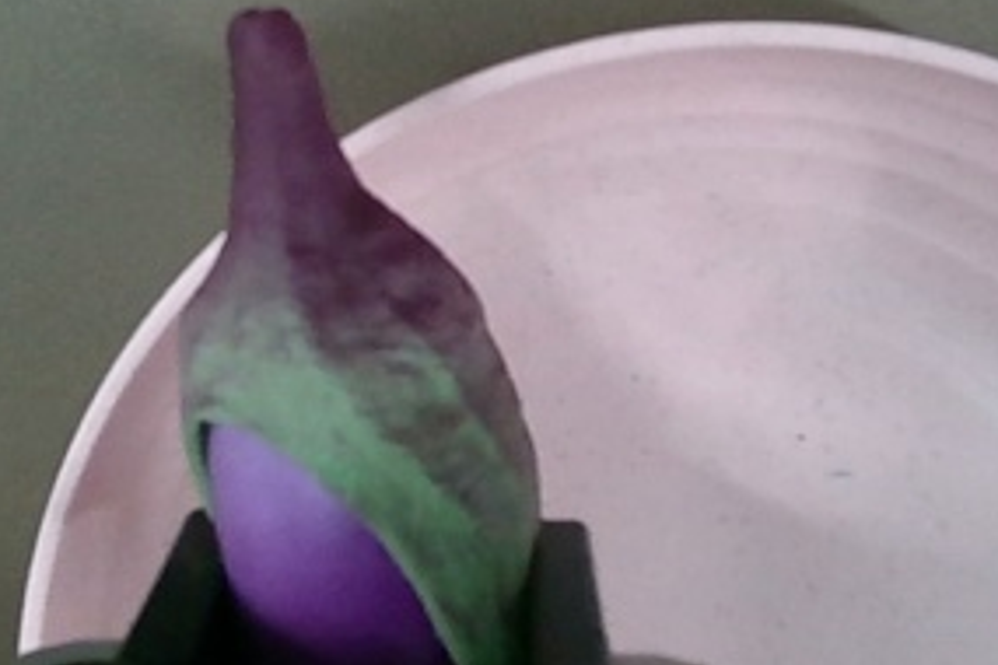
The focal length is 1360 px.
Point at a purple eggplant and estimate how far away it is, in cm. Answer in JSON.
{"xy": [362, 460], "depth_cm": 12.1}
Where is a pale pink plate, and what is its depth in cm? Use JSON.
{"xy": [943, 407], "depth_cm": 19.7}
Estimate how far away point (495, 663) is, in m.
0.127
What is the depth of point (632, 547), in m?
0.201
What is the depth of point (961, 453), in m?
0.198
